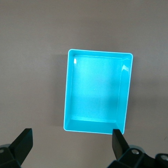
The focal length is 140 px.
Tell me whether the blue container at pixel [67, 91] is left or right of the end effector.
left
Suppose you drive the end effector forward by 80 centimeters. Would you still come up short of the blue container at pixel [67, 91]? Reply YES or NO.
NO
